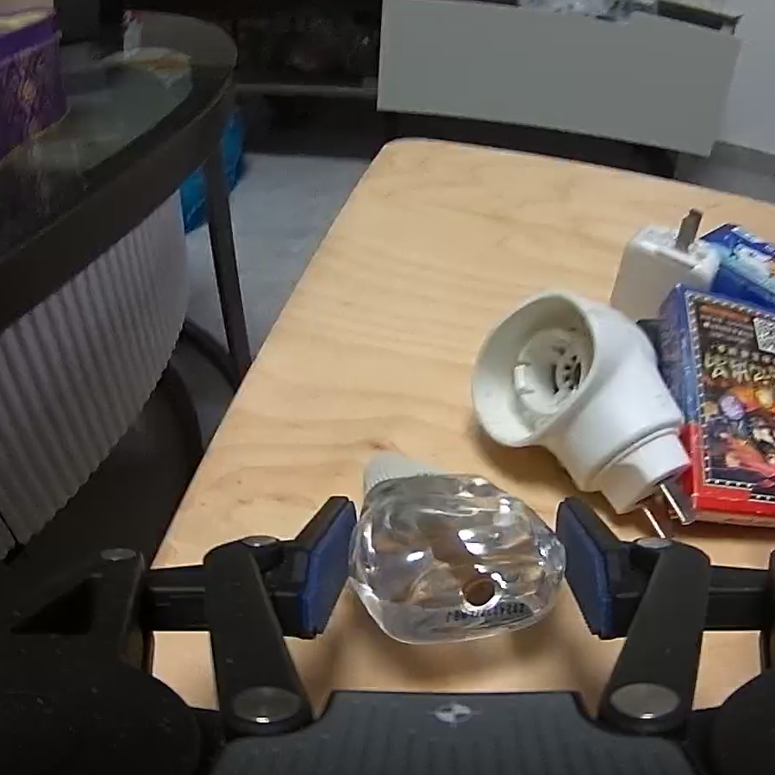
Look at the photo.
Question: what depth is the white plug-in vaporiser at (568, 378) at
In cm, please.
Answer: That's 21.0 centimeters.

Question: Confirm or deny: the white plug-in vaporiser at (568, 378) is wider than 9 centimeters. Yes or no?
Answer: No

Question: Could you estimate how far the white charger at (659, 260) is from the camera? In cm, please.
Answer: Estimated at 27.3 centimeters.

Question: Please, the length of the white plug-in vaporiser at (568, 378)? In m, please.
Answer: That's around 0.076 meters.

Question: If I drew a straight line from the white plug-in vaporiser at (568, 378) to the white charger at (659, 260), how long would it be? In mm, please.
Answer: About 97 millimeters apart.

